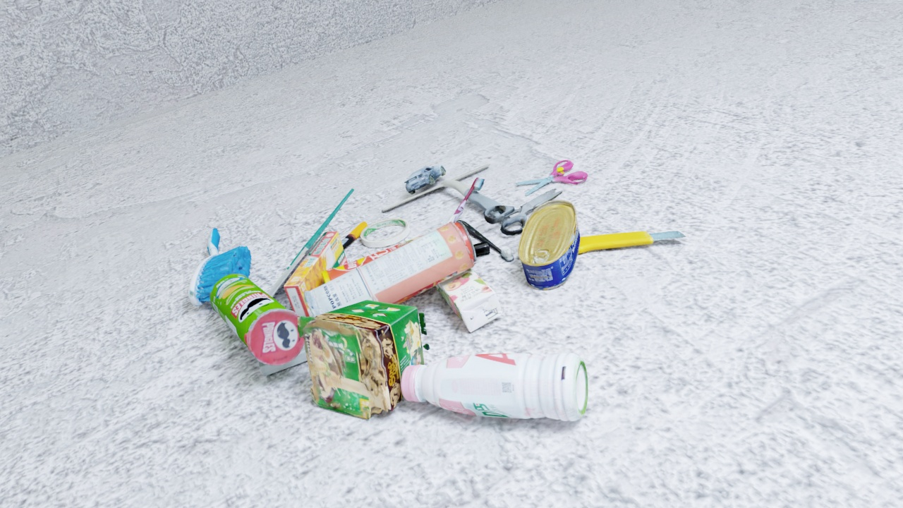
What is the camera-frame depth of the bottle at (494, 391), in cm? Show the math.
Opposite edges: (400, 386), (588, 388)
Real size across the view ≈ 19.9 cm
Apparent size = √((588 - 400)² + (388 - 386)²) = 188 px
Focal length ≈ 650 px
Depth = focal length × real size / apparent size = 650 × 19.9 / 188 = 68.8 cm
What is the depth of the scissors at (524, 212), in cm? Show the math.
Opposite edges: (505, 235), (552, 189)
Real size across the view ≈ 10.9 cm
Apparent size = √((552 - 505)² + (235 - 189)²) = 66 px
Depth = focal length × real size / apparent size = 650 × 10.9 / 66 = 107.3 cm
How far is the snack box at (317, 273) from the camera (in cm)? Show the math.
Opposite edges: (336, 231), (292, 309)
Real size across the view ≈ 13.3 cm
Apparent size = √((336 - 292)² + (309 - 231)²) = 90 px
Depth = focal length × real size / apparent size = 650 × 13.3 / 90 = 96.1 cm
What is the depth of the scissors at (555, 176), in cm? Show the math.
Opposite edges: (516, 185), (580, 171)
Real size across the view ≈ 11.9 cm
Apparent size = √((580 - 516)² + (185 - 171)²) = 66 px
Depth = focal length × real size / apparent size = 650 × 11.9 / 66 = 117.2 cm
